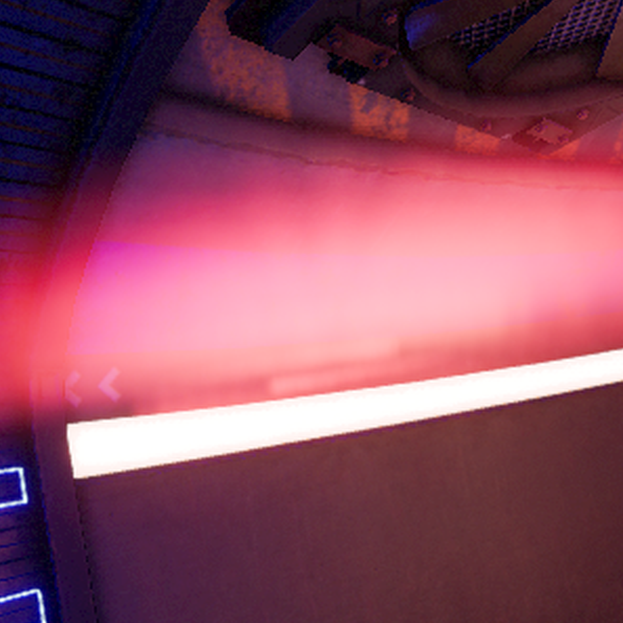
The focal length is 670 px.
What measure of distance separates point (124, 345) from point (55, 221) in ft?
7.35

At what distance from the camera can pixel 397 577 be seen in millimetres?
11155

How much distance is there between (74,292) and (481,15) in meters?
5.26

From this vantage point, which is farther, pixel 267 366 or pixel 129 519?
pixel 267 366

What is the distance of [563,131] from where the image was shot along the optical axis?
366 inches

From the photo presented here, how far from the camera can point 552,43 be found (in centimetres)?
856

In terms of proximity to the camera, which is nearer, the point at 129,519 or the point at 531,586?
the point at 129,519

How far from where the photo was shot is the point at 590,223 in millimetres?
13122

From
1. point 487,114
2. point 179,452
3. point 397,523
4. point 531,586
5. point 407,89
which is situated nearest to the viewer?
point 407,89

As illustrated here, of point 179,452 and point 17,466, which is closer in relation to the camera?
point 17,466

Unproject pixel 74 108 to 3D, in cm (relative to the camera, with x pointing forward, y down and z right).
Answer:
(665, -191, -226)

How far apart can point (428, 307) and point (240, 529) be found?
5.33m

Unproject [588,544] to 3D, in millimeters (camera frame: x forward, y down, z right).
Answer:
(13584, 4911, 5809)

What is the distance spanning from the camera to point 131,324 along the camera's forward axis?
9023 millimetres

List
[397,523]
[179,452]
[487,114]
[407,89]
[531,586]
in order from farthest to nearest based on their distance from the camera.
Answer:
[531,586] > [397,523] > [179,452] > [487,114] > [407,89]

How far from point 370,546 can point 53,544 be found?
5.49 meters

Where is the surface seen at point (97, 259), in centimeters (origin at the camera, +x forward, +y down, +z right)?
(834, -60, -261)

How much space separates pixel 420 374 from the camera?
12570mm

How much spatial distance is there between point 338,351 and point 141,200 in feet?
15.1

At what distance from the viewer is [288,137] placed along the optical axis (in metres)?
8.77

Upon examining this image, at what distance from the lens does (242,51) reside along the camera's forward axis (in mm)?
7733

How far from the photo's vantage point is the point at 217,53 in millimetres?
7618

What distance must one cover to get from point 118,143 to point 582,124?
6.20 m
